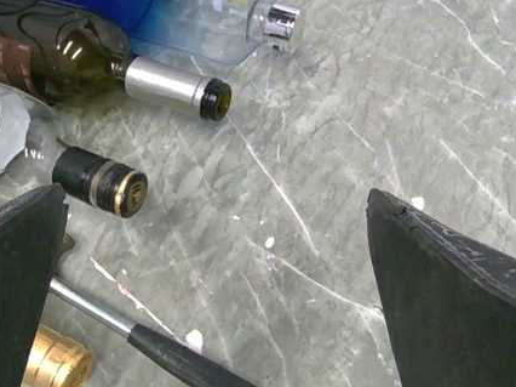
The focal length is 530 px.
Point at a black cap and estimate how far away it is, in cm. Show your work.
Pixel: (107, 183)
Opposite edges: (56, 166), (143, 198)
Size in pixels = √((143 − 56)² + (198 − 166)²) = 93 px
Real size ≈ 5.4 cm
Distance from the camera = focal length × real size ÷ size in pixels = 530 × 5.4 ÷ 93 = 30.8 cm
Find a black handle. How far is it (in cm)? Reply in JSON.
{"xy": [200, 371], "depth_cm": 29.1}
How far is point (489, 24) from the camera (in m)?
0.458
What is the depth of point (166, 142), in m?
0.397
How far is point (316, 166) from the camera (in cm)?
37.9
